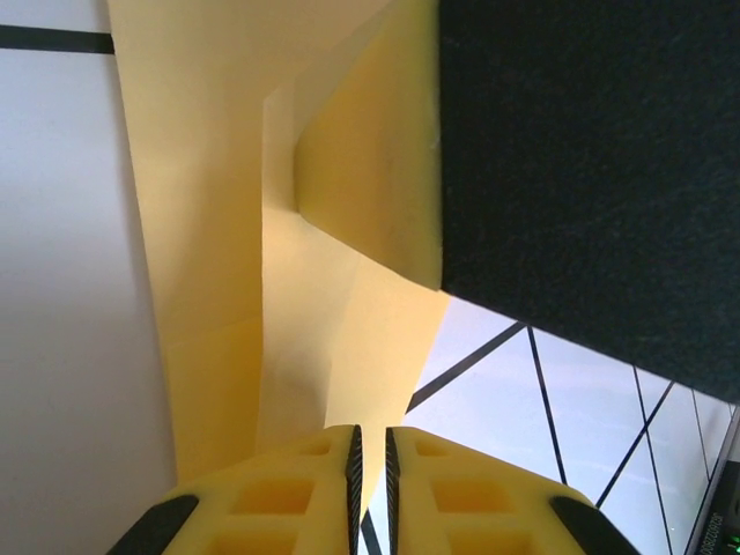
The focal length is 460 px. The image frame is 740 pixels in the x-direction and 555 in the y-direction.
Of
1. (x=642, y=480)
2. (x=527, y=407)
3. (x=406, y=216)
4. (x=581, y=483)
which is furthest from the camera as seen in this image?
(x=642, y=480)

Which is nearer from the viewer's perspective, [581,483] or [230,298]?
[230,298]

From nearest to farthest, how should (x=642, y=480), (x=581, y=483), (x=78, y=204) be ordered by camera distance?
(x=78, y=204) < (x=581, y=483) < (x=642, y=480)

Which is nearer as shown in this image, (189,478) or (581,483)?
(189,478)

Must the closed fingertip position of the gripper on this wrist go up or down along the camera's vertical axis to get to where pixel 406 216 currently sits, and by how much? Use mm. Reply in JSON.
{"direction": "up", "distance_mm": 43}

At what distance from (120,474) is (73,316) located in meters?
0.030

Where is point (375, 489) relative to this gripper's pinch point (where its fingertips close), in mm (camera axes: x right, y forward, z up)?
(1, 28, -22)

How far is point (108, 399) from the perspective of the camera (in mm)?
82

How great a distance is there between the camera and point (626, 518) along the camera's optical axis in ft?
0.760

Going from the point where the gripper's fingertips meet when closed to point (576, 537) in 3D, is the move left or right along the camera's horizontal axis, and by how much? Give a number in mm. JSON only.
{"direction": "right", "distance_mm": 24}

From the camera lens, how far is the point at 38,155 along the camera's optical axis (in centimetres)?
7.8

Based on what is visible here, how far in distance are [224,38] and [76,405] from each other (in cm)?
8.3

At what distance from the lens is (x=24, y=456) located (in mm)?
74

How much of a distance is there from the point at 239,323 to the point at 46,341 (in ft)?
0.116

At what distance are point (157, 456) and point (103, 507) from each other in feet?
0.038

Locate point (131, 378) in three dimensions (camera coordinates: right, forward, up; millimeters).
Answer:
(-44, 85, -18)

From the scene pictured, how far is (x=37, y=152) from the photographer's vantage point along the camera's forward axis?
0.257ft

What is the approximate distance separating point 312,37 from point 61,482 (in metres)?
0.114

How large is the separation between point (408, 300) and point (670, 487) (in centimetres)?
25.9

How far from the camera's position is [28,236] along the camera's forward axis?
0.077 metres

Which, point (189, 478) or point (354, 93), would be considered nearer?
point (354, 93)

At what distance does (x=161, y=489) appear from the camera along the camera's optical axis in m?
0.087

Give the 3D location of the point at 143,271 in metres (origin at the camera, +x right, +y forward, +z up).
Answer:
(-0.043, 0.088, 0.002)

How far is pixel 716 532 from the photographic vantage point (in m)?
0.317

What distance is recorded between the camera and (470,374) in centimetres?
15.5

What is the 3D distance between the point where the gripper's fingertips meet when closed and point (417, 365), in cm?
4.6

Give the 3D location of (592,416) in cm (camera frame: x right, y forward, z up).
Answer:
(10.6, 21.5, -6.5)
